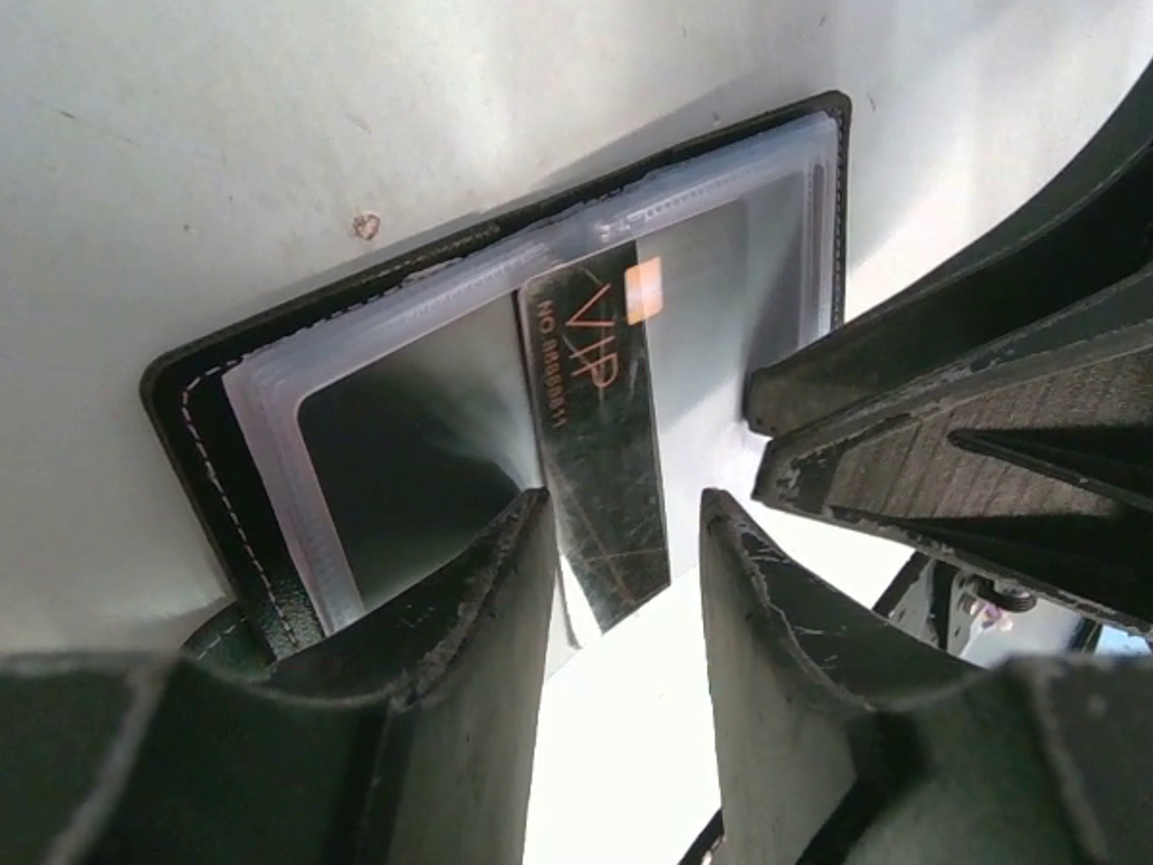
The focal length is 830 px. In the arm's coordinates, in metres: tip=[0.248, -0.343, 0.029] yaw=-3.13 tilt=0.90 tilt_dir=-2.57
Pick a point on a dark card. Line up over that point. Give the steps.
Dark card: pixel (596, 423)
Spot straight below the gripper: (561, 474)
Gap right in the picture: about 0.009 m
Gap up in the picture: about 0.008 m
Picture right, in the arm's axes = (cos(yaw), sin(yaw)) = (cos(-3.13), sin(-3.13)) = (-1.000, -0.012)
Picture up, in the arm's axes = (-sin(yaw), cos(yaw)) = (0.012, -1.000)
Move = gap right * picture right + gap up * picture up = 0.009 * (-1.000, -0.012) + 0.008 * (0.012, -1.000) = (-0.009, -0.008) m
New position = tip + move = (0.248, -0.343) + (-0.009, -0.008) = (0.239, -0.351) m
Length of the move = sqrt((-0.009)^2 + (-0.008)^2) = 0.012 m
Lined up to begin with (within 0.02 m)? 0.012 < 0.02, so yes
